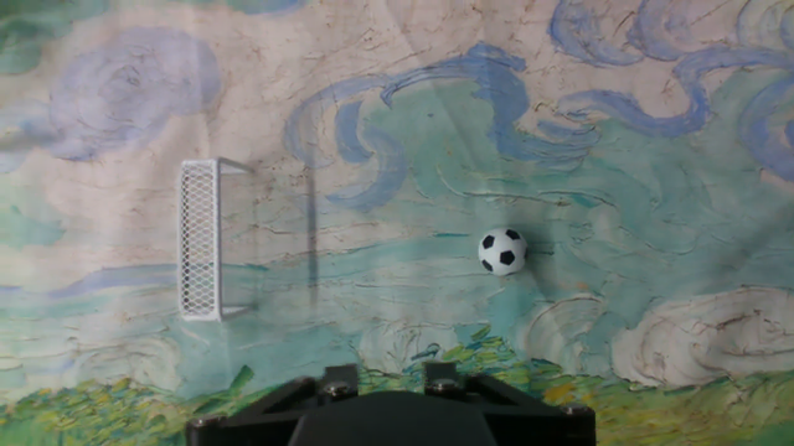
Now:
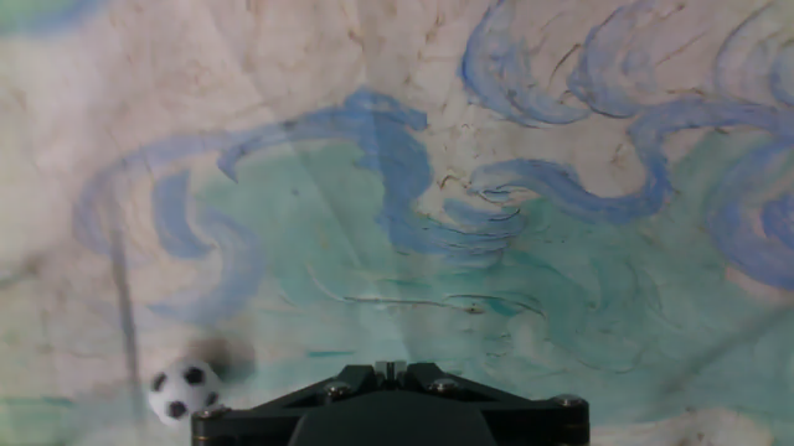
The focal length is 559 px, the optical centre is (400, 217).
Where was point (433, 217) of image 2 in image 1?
[529, 132]
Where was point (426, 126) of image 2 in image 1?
[524, 68]
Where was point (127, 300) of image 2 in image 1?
[312, 191]
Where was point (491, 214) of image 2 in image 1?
[573, 130]
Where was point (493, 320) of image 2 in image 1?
[576, 211]
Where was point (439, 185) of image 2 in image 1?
[534, 109]
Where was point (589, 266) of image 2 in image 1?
[651, 170]
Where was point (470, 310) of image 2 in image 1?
[559, 203]
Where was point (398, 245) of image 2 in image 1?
[504, 153]
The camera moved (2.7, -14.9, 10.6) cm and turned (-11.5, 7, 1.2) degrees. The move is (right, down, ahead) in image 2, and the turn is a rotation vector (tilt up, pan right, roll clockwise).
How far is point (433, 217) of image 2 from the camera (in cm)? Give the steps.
In image 1: (529, 132)
Lens distortion: small
Corrected for the turn = (529, 132) rotated by (11.5, -7, -1.2) degrees = (460, 13)
Disparity in y = 13 - 217 = -204 px
Pixels from centre = 13 - 217 = -204 px
Depth = (focal length * move down - pixels from centre * move ahead) / disparity = (559 * (-14.9) - (-204) * 10.6) / (-204) = (-8329.1 - (-2162.4)) / (-204) = -6166.7 / (-204) = 30.2 cm
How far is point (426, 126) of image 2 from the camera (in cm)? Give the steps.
In image 1: (524, 68)
Lens distortion: small
Corrected for the turn = (524, 68) rotated by (11.5, -7, -1.2) degrees = (456, -59)
Disparity in y = -59 - 126 = -185 px
Pixels from centre = -59 - 217 = -276 px
Depth = (focal length * move down - pixels from centre * move ahead) / disparity = (559 * (-14.9) - (-276) * 10.6) / (-185) = (-8329.1 - (-2925.6)) / (-185) = -5403.5 / (-185) = 29.2 cm
